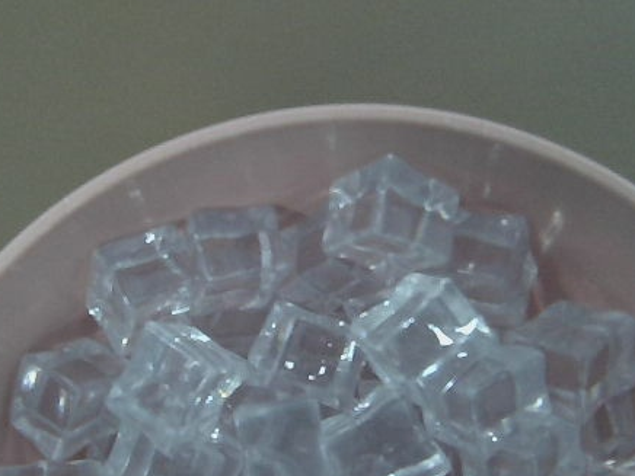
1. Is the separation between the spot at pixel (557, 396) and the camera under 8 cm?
No
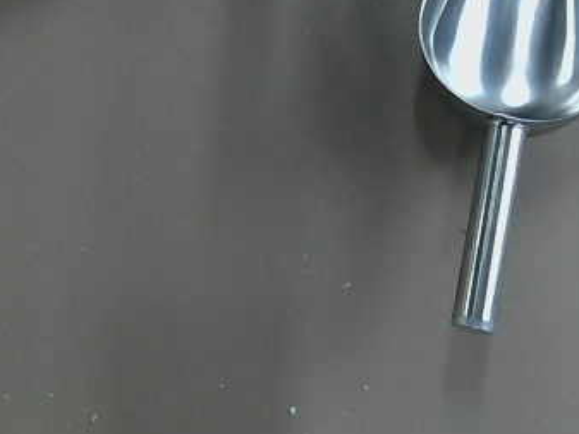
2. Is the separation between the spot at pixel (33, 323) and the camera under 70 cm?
Yes
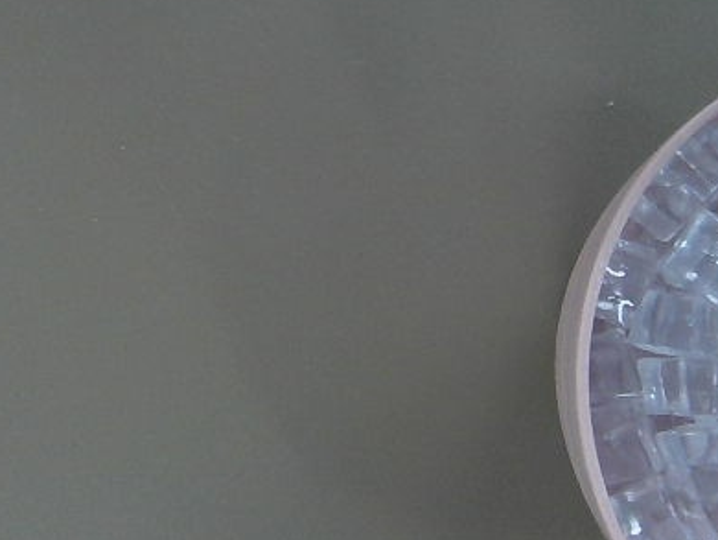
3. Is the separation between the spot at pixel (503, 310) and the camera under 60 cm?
Yes
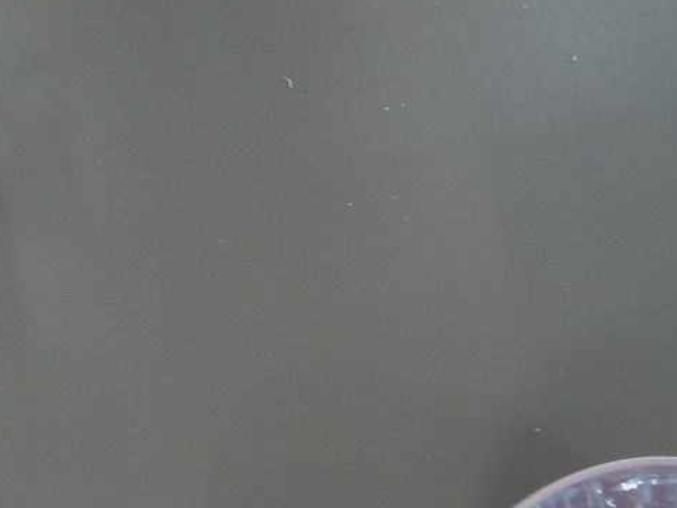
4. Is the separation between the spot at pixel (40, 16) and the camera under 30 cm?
No
